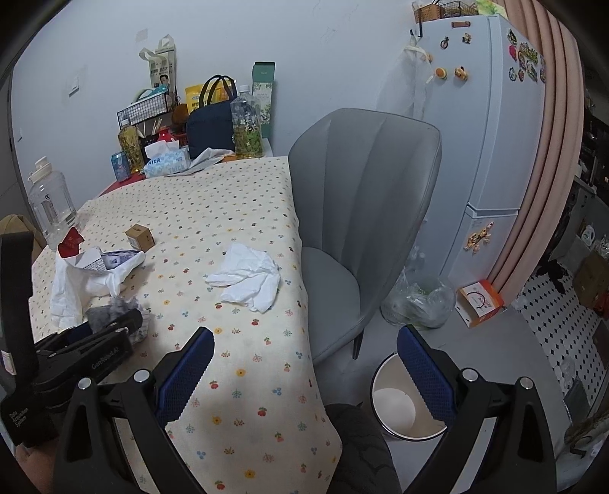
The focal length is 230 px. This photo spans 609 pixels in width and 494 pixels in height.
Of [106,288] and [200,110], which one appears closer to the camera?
[106,288]

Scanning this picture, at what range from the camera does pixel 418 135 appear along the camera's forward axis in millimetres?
427

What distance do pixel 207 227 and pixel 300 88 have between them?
883 millimetres

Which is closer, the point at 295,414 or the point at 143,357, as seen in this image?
the point at 295,414

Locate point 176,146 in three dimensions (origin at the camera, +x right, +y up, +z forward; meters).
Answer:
(-0.384, 0.341, 0.564)

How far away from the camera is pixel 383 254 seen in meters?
0.514

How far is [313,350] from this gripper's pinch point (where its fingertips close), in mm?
414

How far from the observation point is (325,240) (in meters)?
0.758

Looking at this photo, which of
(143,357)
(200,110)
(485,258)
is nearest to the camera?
(143,357)

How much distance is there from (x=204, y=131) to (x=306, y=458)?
0.814m

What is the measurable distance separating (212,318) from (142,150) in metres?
0.923

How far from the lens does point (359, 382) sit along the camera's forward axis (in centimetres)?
84.3

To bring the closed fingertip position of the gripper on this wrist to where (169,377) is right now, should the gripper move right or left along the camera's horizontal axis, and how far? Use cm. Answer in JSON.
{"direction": "left", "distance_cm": 5.0}

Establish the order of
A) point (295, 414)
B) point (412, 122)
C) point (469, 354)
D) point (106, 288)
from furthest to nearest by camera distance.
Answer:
point (469, 354) → point (412, 122) → point (106, 288) → point (295, 414)

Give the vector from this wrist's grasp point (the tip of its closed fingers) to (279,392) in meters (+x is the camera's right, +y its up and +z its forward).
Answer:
(-0.021, -0.069, 0.036)

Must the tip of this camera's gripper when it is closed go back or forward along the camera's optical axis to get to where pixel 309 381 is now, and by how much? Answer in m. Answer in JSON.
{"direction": "forward", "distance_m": 0.057}

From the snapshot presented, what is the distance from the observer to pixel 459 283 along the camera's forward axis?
3.403 feet

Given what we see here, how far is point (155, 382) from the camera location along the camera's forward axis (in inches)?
2.46

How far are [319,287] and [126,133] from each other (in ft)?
3.042

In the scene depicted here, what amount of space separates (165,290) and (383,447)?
15.23 inches

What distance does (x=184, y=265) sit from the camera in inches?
11.05

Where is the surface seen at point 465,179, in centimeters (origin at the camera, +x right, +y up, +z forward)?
(65.6, 33.3, 74.7)

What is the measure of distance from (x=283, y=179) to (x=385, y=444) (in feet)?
1.861

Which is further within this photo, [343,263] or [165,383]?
[343,263]

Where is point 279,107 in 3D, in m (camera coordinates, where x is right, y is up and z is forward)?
(-0.112, 0.691, 0.891)

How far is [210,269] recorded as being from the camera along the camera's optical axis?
0.903 feet

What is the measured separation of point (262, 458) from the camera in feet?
0.400
